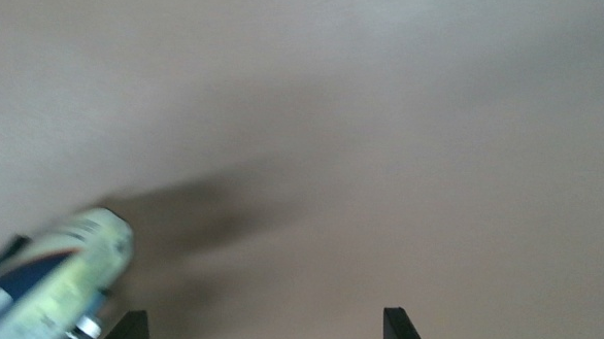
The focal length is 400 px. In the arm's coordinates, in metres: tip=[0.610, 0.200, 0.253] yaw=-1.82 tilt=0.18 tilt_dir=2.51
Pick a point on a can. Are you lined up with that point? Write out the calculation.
Can: at (19, 313)
Spot straight below the gripper: (296, 158)
Gap right in the picture ≈ -0.188 m
Gap up in the picture ≈ -0.068 m
Picture right, in the arm's axes = (cos(yaw), sin(yaw)) = (cos(-1.82), sin(-1.82)) = (-0.247, -0.969)
Picture up, in the arm's axes = (-sin(yaw), cos(yaw)) = (0.969, -0.247)
Move = gap right × picture right + gap up × picture up = -0.188 × (-0.247, -0.969) + (-0.068) × (0.969, -0.247) = (-0.019, 0.199) m
Goal = tip + move = (0.610, 0.200) + (-0.019, 0.199) = (0.591, 0.399) m
Distance to move = √((-0.019)² + 0.199²) = 0.200 m
Lined up (within 0.02 m)? 0.200 ≥ 0.02, so no
